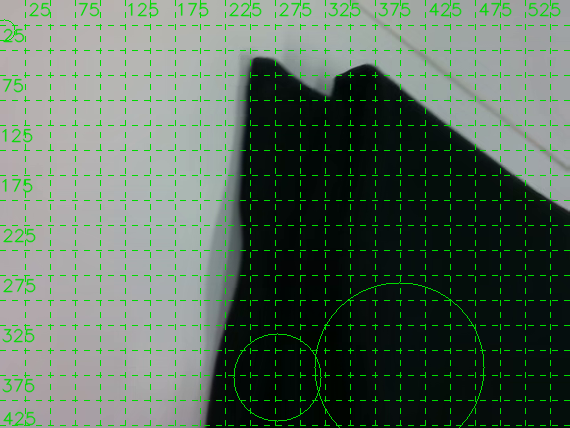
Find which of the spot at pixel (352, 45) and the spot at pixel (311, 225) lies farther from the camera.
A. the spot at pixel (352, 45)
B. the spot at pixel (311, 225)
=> A
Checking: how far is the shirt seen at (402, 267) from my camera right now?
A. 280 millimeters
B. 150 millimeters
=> A
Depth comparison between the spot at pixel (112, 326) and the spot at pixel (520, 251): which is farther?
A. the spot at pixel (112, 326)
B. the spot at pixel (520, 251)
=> B
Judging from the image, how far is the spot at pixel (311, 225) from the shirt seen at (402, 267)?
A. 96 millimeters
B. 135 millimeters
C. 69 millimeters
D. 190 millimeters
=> C
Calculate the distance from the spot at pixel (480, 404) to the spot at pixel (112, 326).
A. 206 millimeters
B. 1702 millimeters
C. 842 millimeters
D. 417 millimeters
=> A
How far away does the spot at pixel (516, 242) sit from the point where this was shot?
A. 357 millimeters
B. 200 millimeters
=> A
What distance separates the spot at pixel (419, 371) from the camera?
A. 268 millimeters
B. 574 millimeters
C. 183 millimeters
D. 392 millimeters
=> A
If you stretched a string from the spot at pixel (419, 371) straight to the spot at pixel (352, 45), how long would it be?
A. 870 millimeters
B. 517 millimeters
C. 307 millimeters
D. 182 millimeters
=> D
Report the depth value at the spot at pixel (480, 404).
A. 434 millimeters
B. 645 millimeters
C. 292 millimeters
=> C
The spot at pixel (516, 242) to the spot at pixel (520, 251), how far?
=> 7 millimeters.
